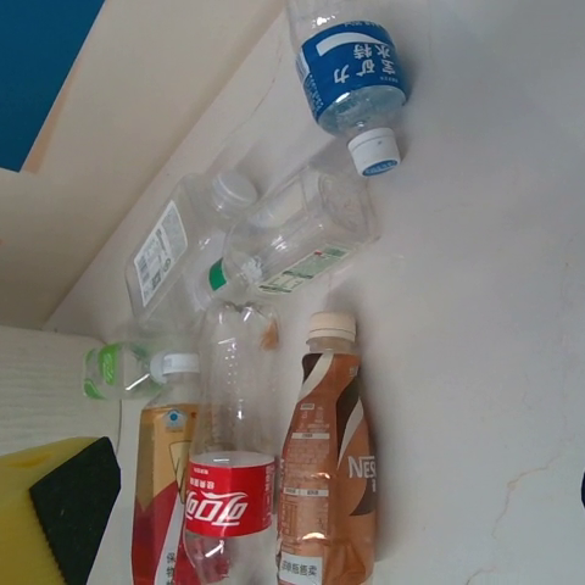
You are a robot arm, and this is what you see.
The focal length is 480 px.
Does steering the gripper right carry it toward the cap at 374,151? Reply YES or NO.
YES
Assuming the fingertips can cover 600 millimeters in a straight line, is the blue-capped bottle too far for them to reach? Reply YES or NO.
NO
